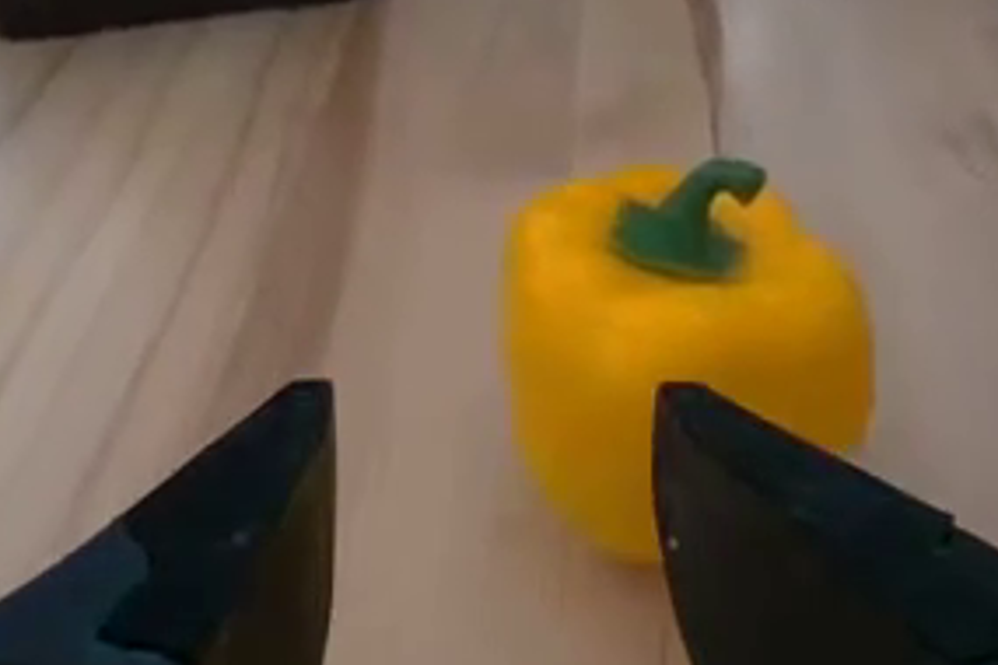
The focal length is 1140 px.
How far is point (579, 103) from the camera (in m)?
0.405
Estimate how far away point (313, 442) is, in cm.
9.0
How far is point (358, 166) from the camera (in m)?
0.387
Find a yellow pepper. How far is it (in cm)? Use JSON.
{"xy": [674, 285], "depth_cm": 21.9}
